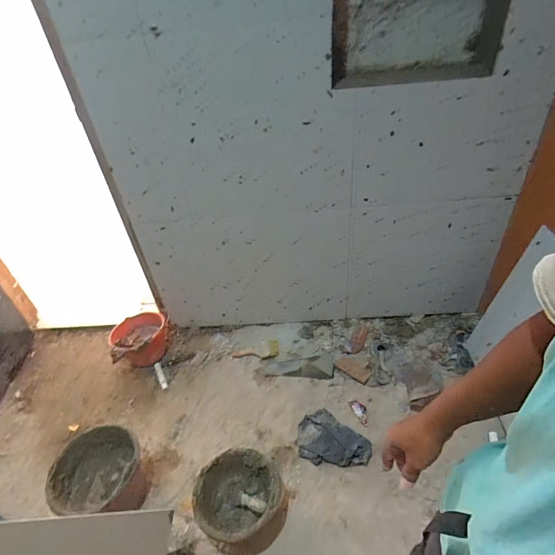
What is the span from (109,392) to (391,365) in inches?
48.39

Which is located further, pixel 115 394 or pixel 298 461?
pixel 115 394

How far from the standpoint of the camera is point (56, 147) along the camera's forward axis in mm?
1531

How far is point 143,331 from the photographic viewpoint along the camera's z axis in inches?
68.57

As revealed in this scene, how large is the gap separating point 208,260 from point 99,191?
61.5 cm

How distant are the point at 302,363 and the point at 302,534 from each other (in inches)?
22.64

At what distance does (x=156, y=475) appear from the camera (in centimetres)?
134.7

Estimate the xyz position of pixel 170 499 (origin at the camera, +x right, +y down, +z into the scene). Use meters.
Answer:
(-0.372, 0.774, 1.299)

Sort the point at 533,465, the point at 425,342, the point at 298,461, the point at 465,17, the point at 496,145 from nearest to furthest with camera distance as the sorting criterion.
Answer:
the point at 533,465, the point at 465,17, the point at 496,145, the point at 298,461, the point at 425,342

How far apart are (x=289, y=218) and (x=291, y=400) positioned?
721 millimetres

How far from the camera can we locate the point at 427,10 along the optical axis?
35.09 inches

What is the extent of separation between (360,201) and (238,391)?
0.91m

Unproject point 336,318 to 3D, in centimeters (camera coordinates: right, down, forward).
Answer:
(27.8, 19.5, 176.3)

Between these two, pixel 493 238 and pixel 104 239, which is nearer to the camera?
pixel 493 238

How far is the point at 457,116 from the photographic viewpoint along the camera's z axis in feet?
3.50

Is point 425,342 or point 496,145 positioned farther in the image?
point 425,342

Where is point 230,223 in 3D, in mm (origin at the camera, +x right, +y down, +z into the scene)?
(-186, -213, 1466)

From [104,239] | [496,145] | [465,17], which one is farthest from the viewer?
[104,239]

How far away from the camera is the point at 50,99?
1379 millimetres

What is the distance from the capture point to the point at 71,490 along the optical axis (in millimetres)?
1182

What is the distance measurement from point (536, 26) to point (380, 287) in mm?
986

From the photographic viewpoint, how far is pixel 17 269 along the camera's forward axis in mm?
1862

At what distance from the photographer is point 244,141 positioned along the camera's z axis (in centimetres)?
127.9
